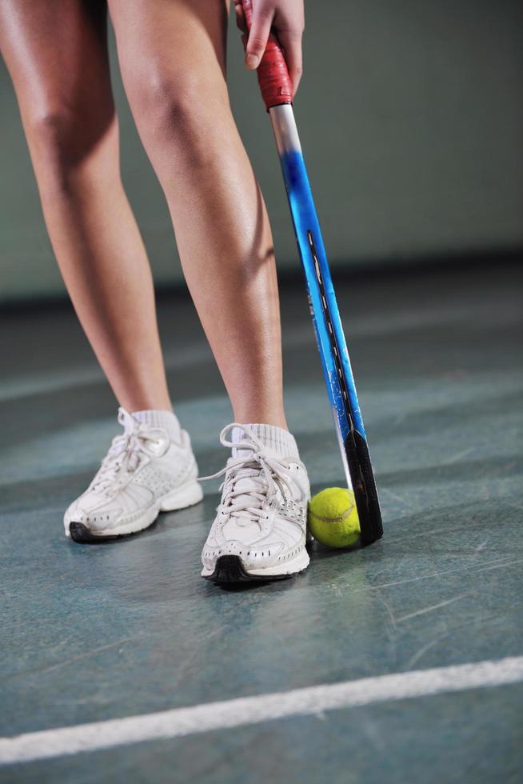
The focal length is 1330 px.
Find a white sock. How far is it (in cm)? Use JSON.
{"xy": [267, 439], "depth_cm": 149.0}
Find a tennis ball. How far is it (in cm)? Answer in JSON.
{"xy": [334, 518], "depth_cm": 147.7}
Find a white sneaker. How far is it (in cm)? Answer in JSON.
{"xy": [259, 509], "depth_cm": 145.3}
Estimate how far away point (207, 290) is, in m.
1.491
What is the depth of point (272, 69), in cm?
148.0
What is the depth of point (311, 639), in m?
1.258
